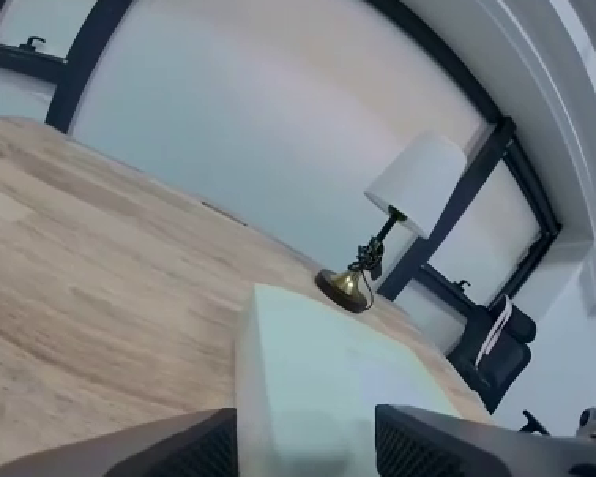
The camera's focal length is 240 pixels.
The camera sees pixel <393, 135> at a depth of 93.6 cm.
The z-distance from the camera to pixel <320, 127> is 89.7 cm.
The depth at pixel <171, 294> is 21.3 cm.
In camera coordinates, pixel <434, 198> has a depth of 38.6 cm.
